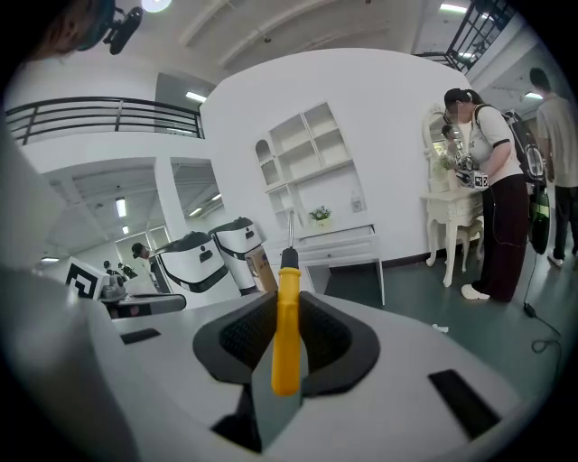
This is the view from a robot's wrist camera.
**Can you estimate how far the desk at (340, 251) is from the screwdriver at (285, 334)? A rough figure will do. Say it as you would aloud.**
Seventy-four centimetres.

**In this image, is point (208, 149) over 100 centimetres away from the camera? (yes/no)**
Yes.

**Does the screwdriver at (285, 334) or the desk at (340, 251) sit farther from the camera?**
The desk.

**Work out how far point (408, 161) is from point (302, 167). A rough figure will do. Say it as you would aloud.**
One hundred sixteen centimetres.

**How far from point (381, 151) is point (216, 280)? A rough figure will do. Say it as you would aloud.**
Two hundred seven centimetres.

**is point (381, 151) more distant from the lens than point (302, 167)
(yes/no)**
No.

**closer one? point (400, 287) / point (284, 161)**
Point (400, 287).

